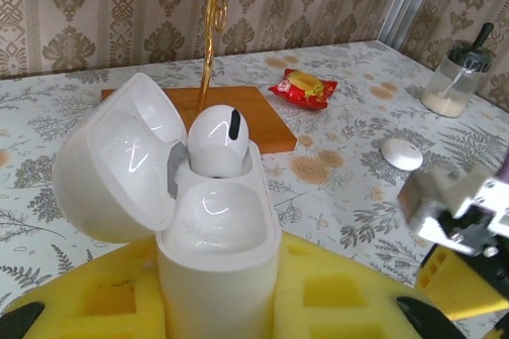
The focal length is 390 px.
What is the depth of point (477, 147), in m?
0.566
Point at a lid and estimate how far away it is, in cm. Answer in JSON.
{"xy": [113, 186], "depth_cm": 5.5}
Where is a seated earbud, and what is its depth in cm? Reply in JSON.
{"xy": [219, 133], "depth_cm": 8.9}
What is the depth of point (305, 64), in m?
0.696
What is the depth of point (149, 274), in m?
0.069
